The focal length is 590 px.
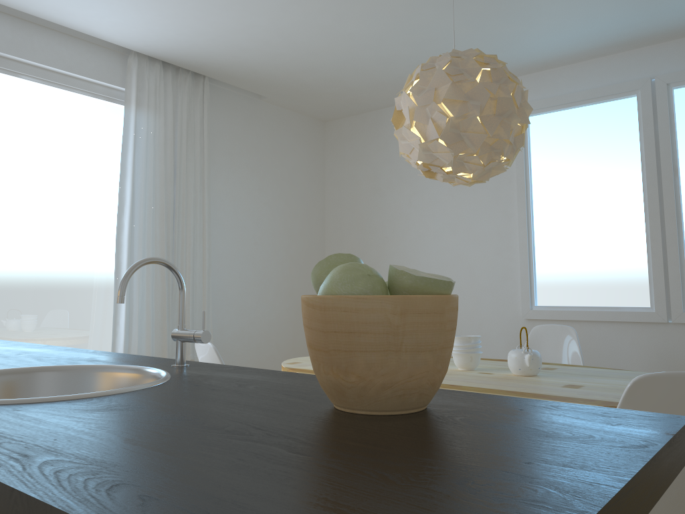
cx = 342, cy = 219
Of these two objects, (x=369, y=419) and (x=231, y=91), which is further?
(x=231, y=91)

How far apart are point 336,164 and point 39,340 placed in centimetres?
292

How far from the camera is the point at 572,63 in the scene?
4208 mm

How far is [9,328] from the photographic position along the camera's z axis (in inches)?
134

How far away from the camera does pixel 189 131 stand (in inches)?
170

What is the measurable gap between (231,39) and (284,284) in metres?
2.13

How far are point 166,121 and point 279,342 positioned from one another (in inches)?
79.2

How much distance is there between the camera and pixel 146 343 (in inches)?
151

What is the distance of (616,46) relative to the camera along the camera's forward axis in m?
3.92

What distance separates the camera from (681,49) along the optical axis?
380 cm

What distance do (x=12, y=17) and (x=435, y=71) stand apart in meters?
2.54

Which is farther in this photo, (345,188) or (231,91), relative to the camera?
(345,188)

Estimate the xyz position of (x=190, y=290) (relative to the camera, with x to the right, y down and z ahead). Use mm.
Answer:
(-1068, 495, 4156)

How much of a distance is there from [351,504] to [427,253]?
4.46m

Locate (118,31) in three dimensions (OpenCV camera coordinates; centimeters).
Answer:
(-139, -117, 367)

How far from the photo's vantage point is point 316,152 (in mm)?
5518

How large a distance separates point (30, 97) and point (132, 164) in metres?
0.71

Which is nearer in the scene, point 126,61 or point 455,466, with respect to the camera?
point 455,466

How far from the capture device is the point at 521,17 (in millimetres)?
3497

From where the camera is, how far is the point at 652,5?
3356mm

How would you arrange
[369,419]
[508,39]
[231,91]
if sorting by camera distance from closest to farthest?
[369,419], [508,39], [231,91]

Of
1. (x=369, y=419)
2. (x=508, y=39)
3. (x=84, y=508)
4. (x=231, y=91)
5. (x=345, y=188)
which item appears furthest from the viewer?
(x=345, y=188)

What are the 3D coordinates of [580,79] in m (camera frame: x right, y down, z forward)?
(1.68, -0.98, 4.18)
